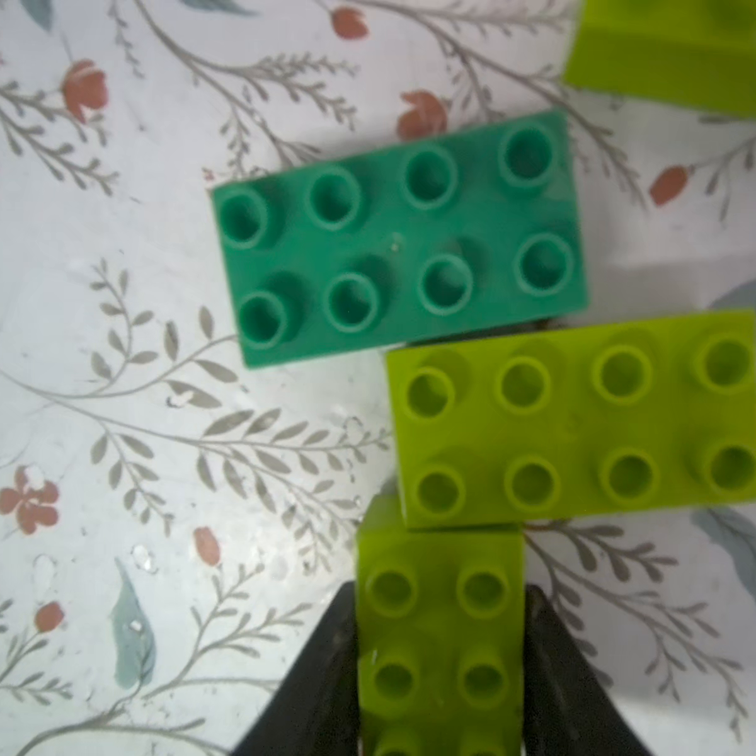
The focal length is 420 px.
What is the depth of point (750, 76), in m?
0.07
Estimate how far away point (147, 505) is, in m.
0.10
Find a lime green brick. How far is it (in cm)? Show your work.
Position in the image: (437, 661)
Edge pixels: (357, 626), (523, 626)
Apparent size = 523 - 357 = 166 px
Physical size ~ 3.0 cm
Distance from the camera = focal length * physical size / apparent size = 420 * 3.0 / 166 = 7.6 cm
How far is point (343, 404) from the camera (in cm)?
9.8
